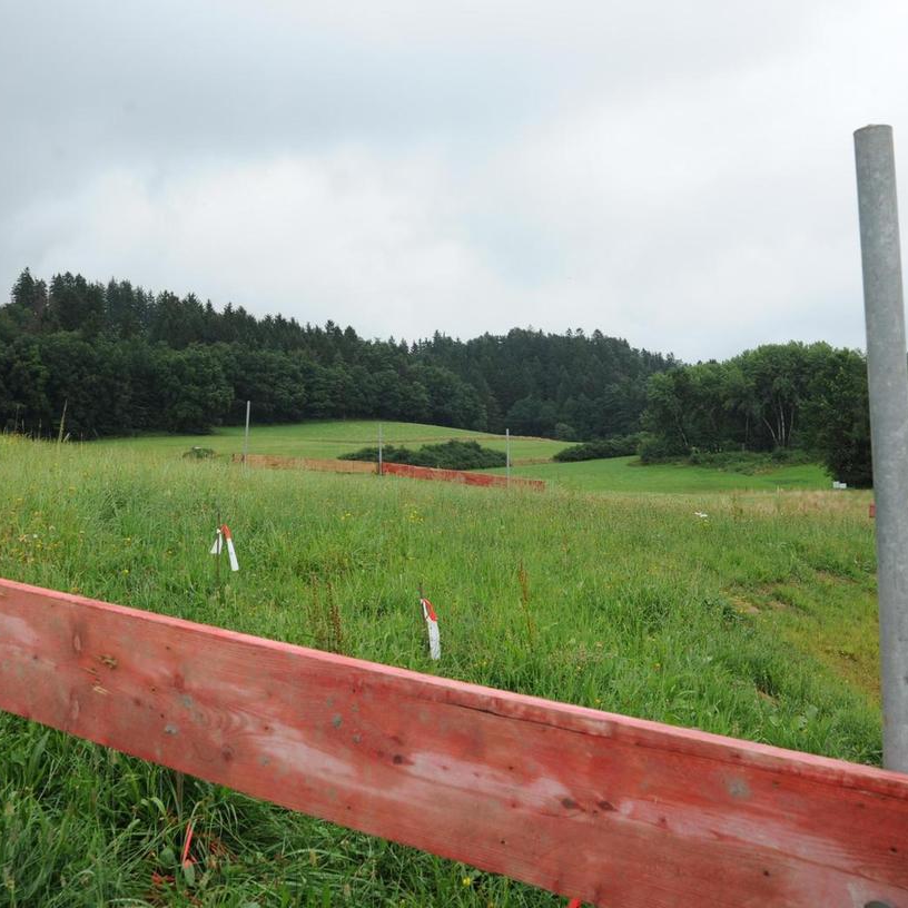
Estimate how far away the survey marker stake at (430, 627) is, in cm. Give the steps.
Endpoints: (422, 595), (434, 660)
Actual size ≈ 35.2 cm
Apparent size = √((434 - 422)² + (660 - 595)²) = 66 px
Focal length ≈ 800 px
Depth = focal length · actual size / apparent size = 800 · 35.2 / 66 = 426.7 cm
